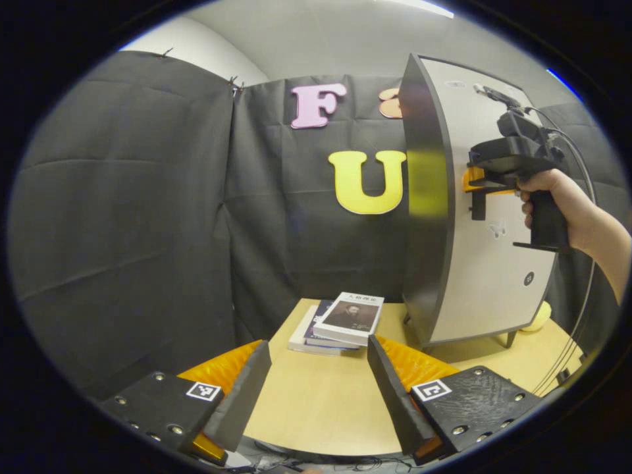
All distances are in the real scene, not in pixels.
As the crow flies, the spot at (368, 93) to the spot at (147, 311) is 1509 mm.
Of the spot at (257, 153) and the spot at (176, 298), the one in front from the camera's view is the spot at (176, 298).
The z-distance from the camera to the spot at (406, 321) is 733 mm.
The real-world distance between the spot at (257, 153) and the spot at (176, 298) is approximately 821 mm.
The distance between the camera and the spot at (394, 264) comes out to 904 mm.
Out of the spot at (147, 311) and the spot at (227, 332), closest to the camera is the spot at (147, 311).
